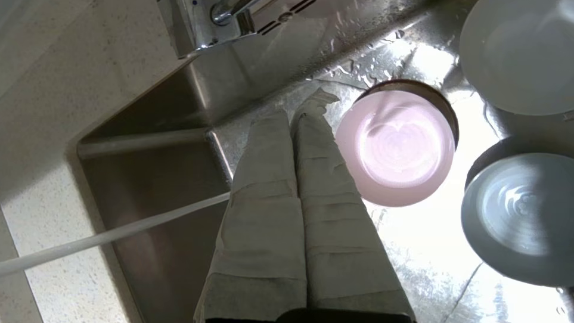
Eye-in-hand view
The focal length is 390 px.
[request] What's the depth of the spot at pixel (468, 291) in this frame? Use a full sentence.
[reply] The range from the camera to the spot at pixel (468, 291) is 436mm.
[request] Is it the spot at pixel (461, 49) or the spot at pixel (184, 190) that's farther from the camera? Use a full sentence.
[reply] Seen from the camera, of the spot at pixel (461, 49) and the spot at pixel (184, 190) the further one is the spot at pixel (184, 190).
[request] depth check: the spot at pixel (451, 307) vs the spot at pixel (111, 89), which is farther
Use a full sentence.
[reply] Of the spot at pixel (451, 307) and the spot at pixel (111, 89), the one sitting further away is the spot at pixel (451, 307).
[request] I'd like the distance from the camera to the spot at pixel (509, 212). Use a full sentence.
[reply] From the viewpoint of this photo, the spot at pixel (509, 212) is 397mm away.
